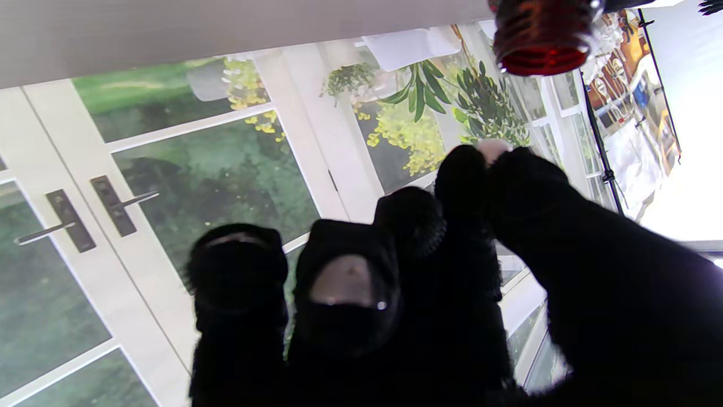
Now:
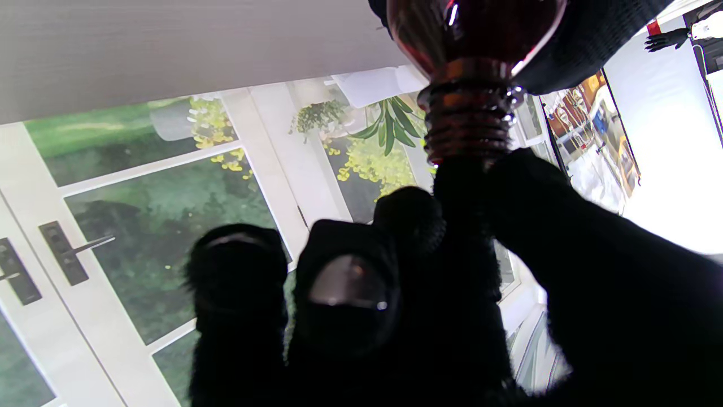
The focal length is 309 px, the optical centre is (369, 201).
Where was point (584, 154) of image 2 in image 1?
[622, 128]
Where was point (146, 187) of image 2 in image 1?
[185, 146]
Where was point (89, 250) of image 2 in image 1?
[136, 204]
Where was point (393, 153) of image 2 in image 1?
[424, 119]
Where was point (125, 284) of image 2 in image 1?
[169, 237]
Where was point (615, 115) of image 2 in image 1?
[658, 88]
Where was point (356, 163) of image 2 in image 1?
[386, 128]
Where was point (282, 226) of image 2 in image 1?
[313, 189]
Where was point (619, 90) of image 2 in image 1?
[664, 60]
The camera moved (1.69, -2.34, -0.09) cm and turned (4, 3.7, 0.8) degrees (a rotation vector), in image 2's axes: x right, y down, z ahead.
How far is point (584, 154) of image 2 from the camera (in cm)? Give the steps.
Same point in image 1: (622, 128)
Lens distortion: small
With the camera's turn undone = (622, 128) rotated by (-4, -3.7, -0.8) degrees = (586, 150)
Shift in y = 150 - 154 = -4 px, too small to triangulate
Depth ≈ 202.6 cm
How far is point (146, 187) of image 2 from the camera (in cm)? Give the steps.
Same point in image 1: (185, 146)
Lens distortion: small
With the camera's turn undone = (185, 146) rotated by (-4, -3.7, -0.8) degrees = (158, 169)
Shift in y = 169 - 187 = -18 px
Pixels from centre = 169 - 201 = -32 px
Depth = (focal length * move down - pixels from centre * move ahead) / shift = (309 * (-2.34) - (-32) * (-0.09)) / (-18) = (-723.06 - 2.88) / (-18) = -725.94 / (-18) = 40.3 cm
